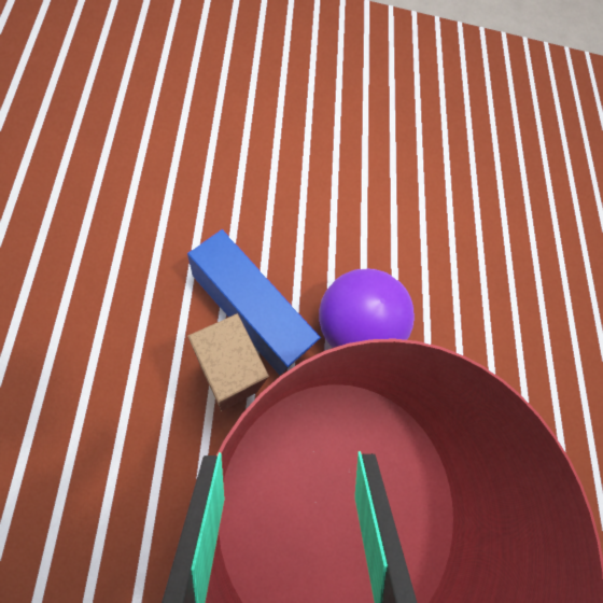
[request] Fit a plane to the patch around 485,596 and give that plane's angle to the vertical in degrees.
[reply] 6 degrees
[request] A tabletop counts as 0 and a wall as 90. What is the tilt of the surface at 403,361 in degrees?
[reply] 88 degrees
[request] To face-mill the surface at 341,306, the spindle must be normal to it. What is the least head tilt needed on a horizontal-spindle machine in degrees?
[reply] 43 degrees
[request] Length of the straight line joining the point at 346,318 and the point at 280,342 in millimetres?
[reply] 45mm
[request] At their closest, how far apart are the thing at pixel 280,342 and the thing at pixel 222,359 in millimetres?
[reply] 11mm
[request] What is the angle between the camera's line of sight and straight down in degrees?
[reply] 21 degrees
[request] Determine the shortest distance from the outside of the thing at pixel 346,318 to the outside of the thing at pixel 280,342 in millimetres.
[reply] 7mm
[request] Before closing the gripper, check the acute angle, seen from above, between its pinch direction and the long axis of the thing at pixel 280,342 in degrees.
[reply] 48 degrees
